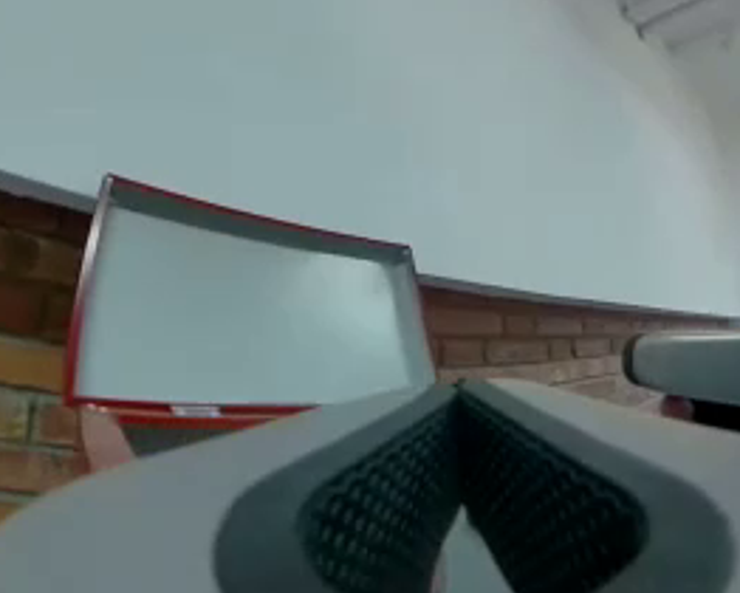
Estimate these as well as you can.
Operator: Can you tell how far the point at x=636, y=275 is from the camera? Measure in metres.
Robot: 1.157 metres
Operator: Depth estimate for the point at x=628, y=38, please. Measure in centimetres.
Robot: 147.2 centimetres
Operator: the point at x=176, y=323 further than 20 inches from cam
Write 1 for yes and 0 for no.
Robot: 0
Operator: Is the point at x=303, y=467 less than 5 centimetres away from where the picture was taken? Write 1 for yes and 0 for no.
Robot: 0
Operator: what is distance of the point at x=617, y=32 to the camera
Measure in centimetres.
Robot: 137.1 centimetres
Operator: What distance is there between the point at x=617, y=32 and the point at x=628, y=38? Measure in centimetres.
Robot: 18.0 centimetres
